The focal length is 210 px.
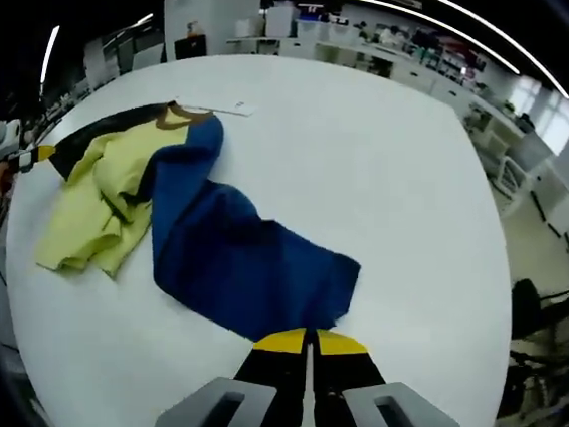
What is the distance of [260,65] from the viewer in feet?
1.959

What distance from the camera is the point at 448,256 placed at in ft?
0.535

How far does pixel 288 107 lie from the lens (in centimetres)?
34.4

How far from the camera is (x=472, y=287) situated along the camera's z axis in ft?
0.457

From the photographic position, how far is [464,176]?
25.6 cm

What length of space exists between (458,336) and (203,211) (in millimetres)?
247

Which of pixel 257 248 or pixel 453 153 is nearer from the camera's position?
pixel 257 248

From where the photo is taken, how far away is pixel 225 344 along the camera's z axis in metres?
0.120

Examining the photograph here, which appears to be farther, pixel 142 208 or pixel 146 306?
pixel 142 208

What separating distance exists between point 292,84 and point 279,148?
289 mm

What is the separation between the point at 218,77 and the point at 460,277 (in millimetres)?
682

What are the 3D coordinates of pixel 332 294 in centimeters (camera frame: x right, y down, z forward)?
(3.2, 5.5, 13.4)

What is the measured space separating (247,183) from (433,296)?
0.207m

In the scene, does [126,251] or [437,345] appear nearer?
[437,345]

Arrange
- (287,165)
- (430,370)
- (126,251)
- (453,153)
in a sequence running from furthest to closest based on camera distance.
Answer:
(453,153), (287,165), (126,251), (430,370)

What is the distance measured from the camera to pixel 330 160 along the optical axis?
0.244 meters

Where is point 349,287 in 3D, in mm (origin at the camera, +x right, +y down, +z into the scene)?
(47, 54, 143)

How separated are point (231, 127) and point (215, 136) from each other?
4.9 centimetres

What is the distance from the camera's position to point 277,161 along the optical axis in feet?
0.786

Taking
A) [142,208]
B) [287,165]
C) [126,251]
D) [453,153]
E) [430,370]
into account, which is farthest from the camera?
[453,153]

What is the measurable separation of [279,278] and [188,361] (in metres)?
0.091

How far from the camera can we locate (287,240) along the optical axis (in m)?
0.166

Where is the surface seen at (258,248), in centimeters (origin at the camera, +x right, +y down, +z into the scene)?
(-2.0, 2.7, 16.4)
